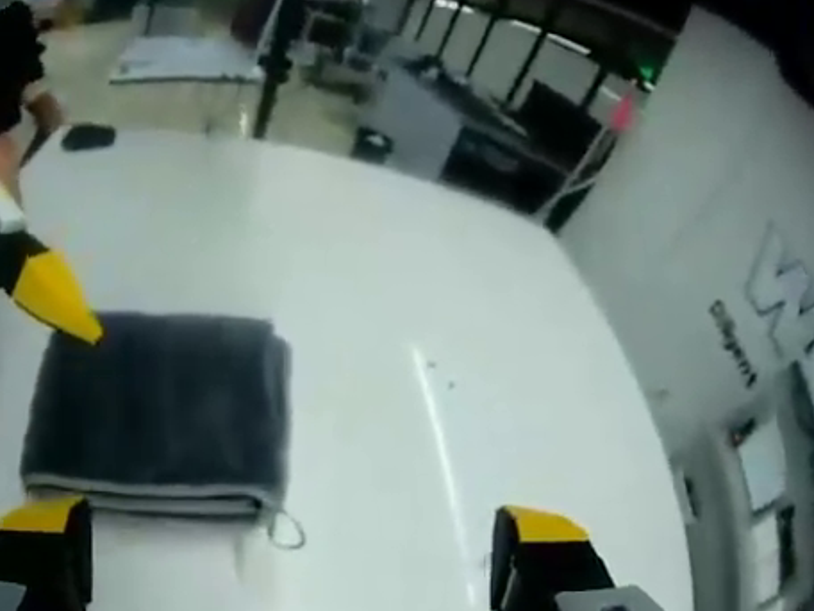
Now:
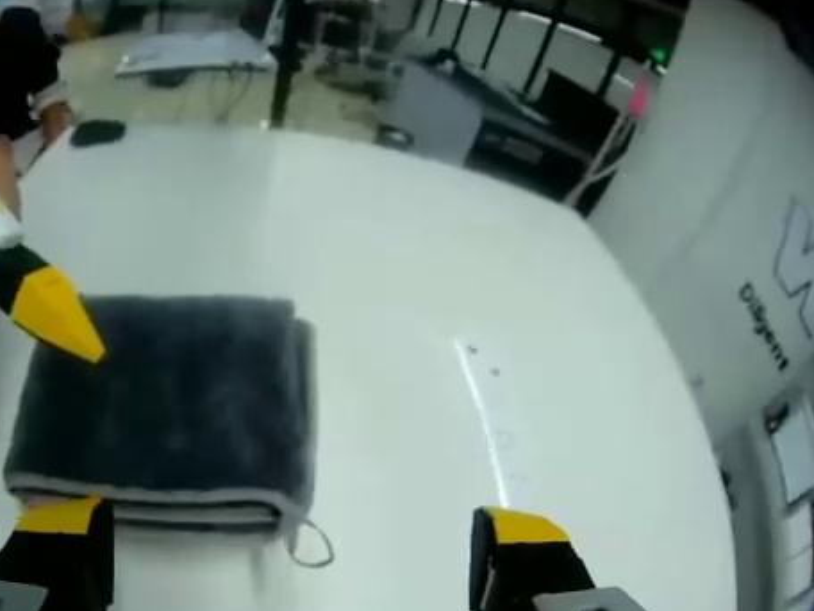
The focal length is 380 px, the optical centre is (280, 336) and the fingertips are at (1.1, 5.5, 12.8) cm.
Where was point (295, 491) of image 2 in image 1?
[274, 486]
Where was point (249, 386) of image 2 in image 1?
[233, 394]
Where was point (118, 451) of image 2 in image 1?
[120, 451]
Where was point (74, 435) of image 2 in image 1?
[81, 437]
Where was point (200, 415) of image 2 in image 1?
[192, 419]
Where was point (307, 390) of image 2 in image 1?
[284, 397]
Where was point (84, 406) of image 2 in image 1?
[90, 412]
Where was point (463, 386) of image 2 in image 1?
[420, 399]
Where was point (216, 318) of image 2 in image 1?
[205, 333]
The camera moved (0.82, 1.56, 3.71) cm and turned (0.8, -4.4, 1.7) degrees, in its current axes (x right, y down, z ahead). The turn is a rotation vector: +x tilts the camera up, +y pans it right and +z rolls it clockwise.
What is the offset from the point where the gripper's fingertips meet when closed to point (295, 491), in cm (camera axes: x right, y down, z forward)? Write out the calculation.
In image 1: (274, 486)
Lens distortion: too large to triangulate
Depth ≈ 19.5 cm
Right of the camera ≈ 0.8 cm
Down from the camera ≈ 8.5 cm
Offset = (right, down, depth) − fingertips = (0.8, 8.5, 19.5) − (1.1, 5.5, 12.8) = (-0.3, 3.0, 6.7) cm
Between the fingers? no
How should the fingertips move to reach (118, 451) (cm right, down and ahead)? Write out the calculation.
In image 1: (120, 451)
Lens distortion: large, but it has little effect on this depth
Corrected for the turn = (120, 451) rotated by (-0.8, 4.4, -1.7) degrees = (156, 458)
Disparity in x = 156 − 118 = 38 px
Pixels from centre = 156 − 280 = -124 px
Depth = (focal length × move right − pixels from centre × move ahead) / disparity = (380 × 0.82 − (-124) × 3.71) / 38 = (311.6 − (-460.04)) / 38 = 771.64 / 38 = 20.3 cm
Right of the camera ≈ -9.6 cm
Down from the camera ≈ 6.8 cm
Offset = (right, down, depth) − fingertips = (-9.6, 6.8, 20.3) − (1.1, 5.5, 12.8) = (-10.7, 1.3, 7.5) cm
Between the fingers? no
